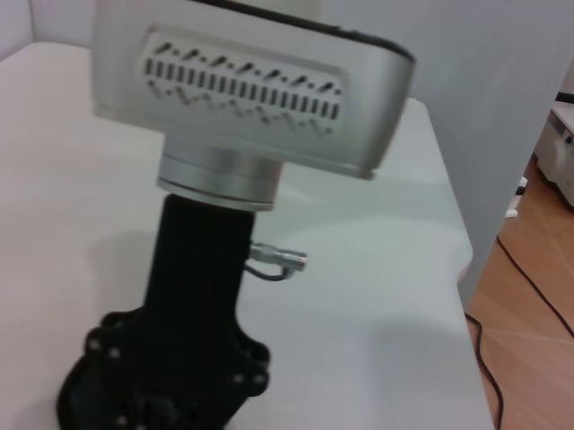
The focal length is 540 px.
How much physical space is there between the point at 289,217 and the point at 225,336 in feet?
0.879

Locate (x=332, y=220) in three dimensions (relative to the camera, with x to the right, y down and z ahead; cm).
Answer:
(4.9, 0.3, 52.5)

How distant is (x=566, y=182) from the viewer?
2.302 meters

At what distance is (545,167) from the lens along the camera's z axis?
2447mm

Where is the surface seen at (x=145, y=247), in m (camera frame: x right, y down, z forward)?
(-0.113, 0.025, 0.455)

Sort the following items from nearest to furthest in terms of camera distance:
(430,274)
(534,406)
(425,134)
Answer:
(430,274) < (425,134) < (534,406)

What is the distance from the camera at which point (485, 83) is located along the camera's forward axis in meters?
0.821

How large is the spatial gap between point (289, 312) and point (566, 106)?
8.010 feet

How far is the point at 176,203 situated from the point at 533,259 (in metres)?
1.916

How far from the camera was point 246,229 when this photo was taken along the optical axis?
26.0 centimetres

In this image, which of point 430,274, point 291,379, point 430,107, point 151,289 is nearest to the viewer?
point 151,289

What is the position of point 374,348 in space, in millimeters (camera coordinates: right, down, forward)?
(67, 94, 392)

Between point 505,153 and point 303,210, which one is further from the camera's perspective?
point 505,153

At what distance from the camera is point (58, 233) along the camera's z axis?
1.499 feet

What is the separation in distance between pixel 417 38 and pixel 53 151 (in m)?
0.520

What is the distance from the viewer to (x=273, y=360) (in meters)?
0.372

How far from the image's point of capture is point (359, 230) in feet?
1.697

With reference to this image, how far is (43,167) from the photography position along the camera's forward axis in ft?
1.766

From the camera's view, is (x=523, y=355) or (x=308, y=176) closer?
(x=308, y=176)

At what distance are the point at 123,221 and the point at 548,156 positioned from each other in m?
2.368

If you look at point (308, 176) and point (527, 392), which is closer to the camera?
point (308, 176)

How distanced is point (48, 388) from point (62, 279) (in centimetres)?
10.0

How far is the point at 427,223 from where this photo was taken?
21.38 inches
